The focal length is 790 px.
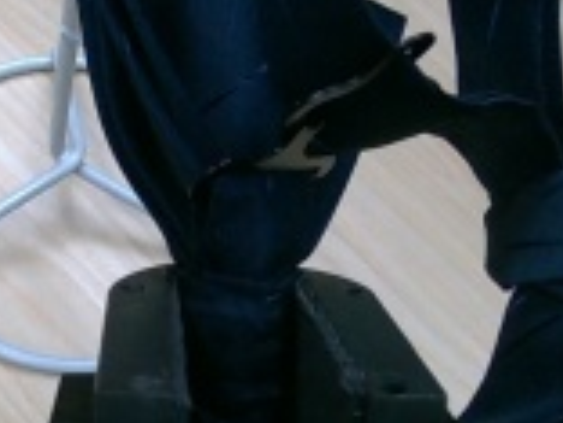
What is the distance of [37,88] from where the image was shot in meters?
0.317

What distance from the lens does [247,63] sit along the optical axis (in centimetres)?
9.6

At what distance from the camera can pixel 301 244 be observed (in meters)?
0.102

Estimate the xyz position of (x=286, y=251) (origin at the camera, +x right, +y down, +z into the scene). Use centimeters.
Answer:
(0.0, 0.5, 10.0)

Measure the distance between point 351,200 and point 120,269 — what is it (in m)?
0.105

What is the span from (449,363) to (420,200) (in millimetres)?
73

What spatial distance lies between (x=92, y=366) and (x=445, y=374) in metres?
0.138

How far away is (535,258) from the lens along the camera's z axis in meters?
0.101

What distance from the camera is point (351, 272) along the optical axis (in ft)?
1.056

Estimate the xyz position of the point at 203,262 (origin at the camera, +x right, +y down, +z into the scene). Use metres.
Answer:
(-0.010, 0.006, 0.098)

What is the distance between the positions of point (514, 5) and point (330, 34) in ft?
0.076

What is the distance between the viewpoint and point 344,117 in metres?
0.099

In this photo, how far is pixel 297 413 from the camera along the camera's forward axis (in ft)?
0.316

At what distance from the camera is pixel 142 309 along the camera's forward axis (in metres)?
0.092

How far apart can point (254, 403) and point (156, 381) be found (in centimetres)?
2.6

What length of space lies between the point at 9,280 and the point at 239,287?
20.0 centimetres

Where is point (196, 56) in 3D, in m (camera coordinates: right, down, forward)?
(-0.010, -0.018, 0.094)

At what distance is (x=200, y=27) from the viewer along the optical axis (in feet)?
0.310
